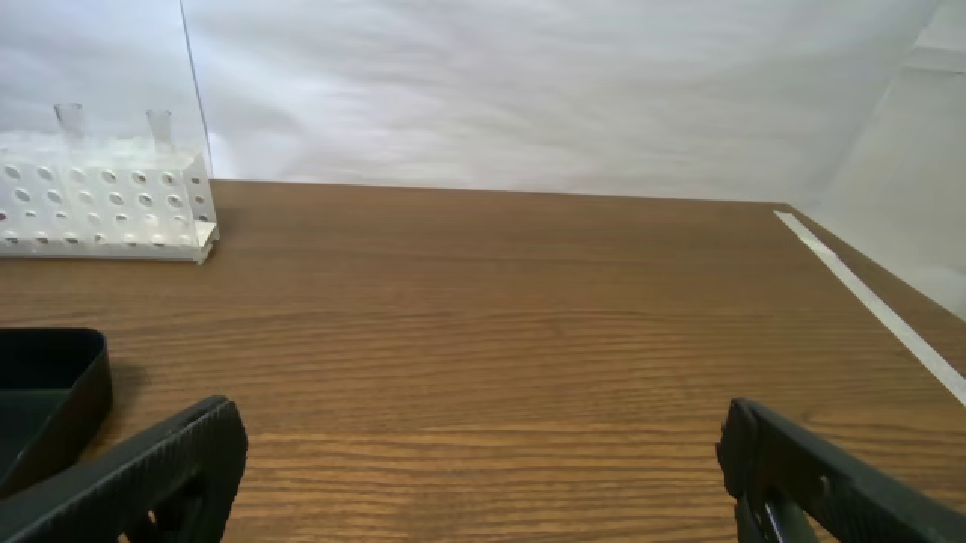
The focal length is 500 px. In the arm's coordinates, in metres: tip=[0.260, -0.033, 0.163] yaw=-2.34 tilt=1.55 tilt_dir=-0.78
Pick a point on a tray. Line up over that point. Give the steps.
Tray: at (46, 391)
Spot straight below the gripper: below the picture
Offset right in the picture ~ -0.257 m
Offset up in the picture ~ 0.152 m
Picture right, in the arm's axes = (cos(yaw), sin(yaw)) = (cos(-2.34), sin(-2.34)) = (-0.696, -0.718)
Picture up, in the arm's axes = (-sin(yaw), cos(yaw)) = (0.718, -0.696)
Move = offset right * picture right + offset up * picture up = -0.257 * (-0.696, -0.718) + 0.152 * (0.718, -0.696) = (0.288, 0.079) m
New position = tip + move = (0.260, -0.033) + (0.288, 0.079) = (0.548, 0.046) m
Length of the move = sqrt(0.288**2 + 0.079**2) = 0.299 m
Lined up already (within 0.02 m)? 0.299 >= 0.02, so no
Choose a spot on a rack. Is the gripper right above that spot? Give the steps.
Rack: at (104, 204)
Spot straight below the gripper: below the picture
Offset right in the picture ~ -0.305 m
Offset up in the picture ~ 0.302 m
Picture right, in the arm's axes = (cos(yaw), sin(yaw)) = (cos(-2.34), sin(-2.34)) = (-0.696, -0.718)
Picture up, in the arm's axes = (-sin(yaw), cos(yaw)) = (0.718, -0.696)
Move = offset right * picture right + offset up * picture up = -0.305 * (-0.696, -0.718) + 0.302 * (0.718, -0.696) = (0.429, 0.009) m
New position = tip + move = (0.260, -0.033) + (0.429, 0.009) = (0.689, -0.024) m
Length of the move = sqrt(0.429**2 + 0.009**2) = 0.429 m
Lined up (within 0.02 m)? 0.429 >= 0.02, so no
